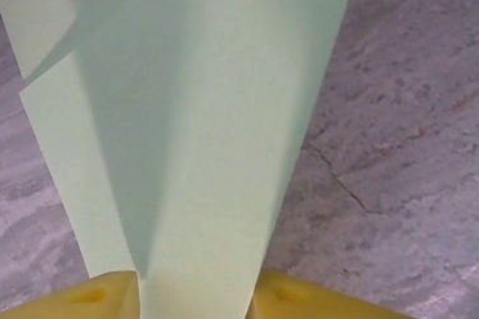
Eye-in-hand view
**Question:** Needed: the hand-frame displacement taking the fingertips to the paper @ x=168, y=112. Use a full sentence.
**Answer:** Shift 4 millimetres to the left, 22 millimetres up and 33 millimetres forward.

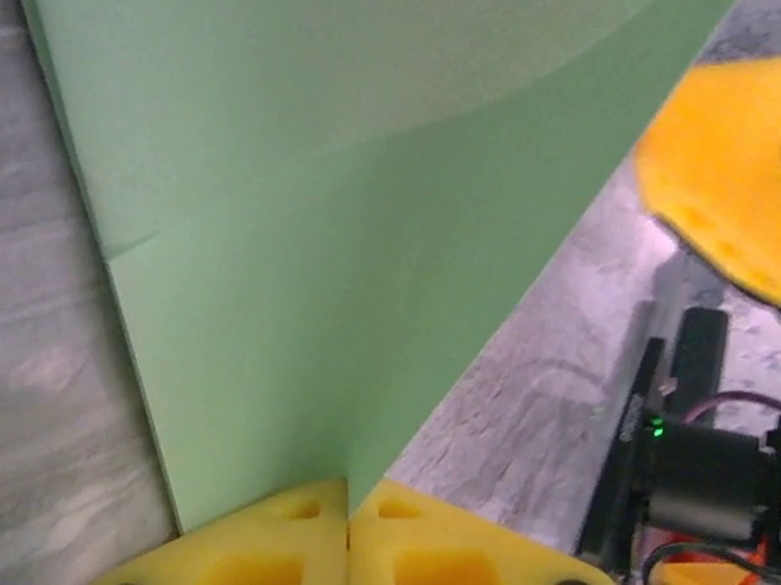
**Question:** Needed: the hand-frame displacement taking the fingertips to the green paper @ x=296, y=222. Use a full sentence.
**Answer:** Shift 6 millimetres to the left, 41 millimetres up and 8 millimetres forward.

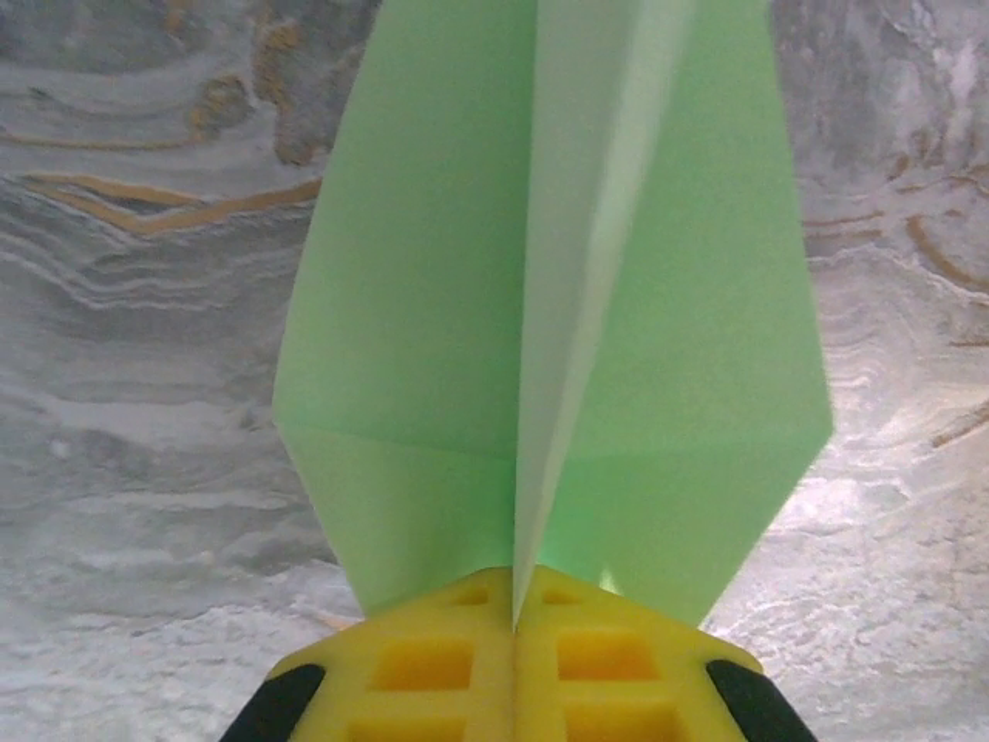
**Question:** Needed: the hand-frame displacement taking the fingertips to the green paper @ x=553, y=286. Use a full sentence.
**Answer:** Shift 6 millimetres to the right, 43 millimetres up and 22 millimetres forward.

